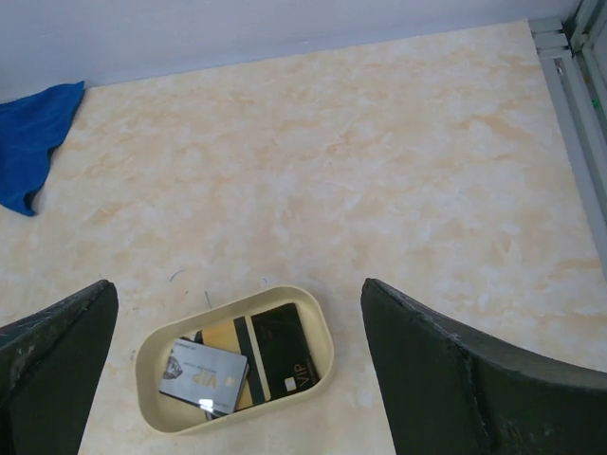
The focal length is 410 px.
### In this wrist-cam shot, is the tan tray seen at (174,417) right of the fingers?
No.

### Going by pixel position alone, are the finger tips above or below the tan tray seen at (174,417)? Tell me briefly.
In the 2D image, the finger tips are above the tan tray seen at (174,417).

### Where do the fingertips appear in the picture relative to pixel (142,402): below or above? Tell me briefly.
In the picture, the fingertips are above pixel (142,402).

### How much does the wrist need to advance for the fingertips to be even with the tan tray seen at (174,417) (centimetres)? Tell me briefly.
Looks like 3.9 cm.

